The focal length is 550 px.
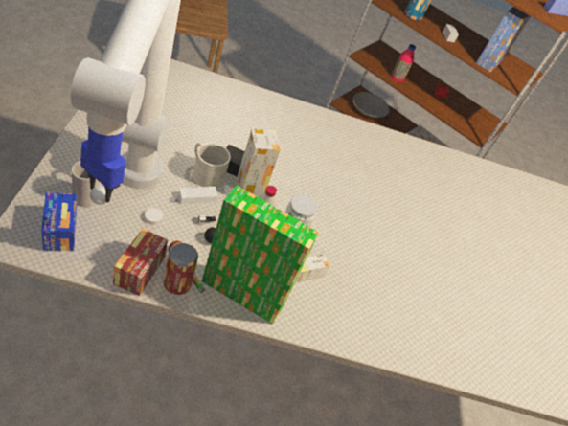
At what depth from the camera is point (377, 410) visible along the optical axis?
7.249 feet

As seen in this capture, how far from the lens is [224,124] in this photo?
1744 mm

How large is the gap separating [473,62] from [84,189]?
1.51 meters

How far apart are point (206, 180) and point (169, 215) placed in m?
0.15

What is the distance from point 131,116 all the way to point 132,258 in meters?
0.39

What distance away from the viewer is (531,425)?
2.35 meters

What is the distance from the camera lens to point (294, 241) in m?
1.10

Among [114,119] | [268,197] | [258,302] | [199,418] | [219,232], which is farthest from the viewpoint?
[199,418]

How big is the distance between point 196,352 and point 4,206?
1.06 m

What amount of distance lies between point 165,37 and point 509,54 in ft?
5.16

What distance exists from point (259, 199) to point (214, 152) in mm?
459

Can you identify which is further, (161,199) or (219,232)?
(161,199)

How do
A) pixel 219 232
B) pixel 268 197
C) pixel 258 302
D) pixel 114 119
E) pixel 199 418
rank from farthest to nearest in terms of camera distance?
pixel 199 418
pixel 268 197
pixel 258 302
pixel 219 232
pixel 114 119

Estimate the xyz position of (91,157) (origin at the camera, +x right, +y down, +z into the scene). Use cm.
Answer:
(-36.6, -10.5, 105.0)

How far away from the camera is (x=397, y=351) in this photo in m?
1.35

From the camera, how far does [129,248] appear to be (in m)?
1.26

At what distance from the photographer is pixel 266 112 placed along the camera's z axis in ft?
6.05

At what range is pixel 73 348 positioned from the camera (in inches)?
80.77

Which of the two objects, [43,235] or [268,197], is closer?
[43,235]

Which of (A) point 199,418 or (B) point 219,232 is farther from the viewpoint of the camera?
(A) point 199,418

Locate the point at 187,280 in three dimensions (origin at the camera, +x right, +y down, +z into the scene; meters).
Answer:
(-0.219, 0.152, 1.254)

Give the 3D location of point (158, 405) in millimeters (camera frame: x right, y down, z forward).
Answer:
(-453, 695, 1996)

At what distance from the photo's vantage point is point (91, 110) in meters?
0.95
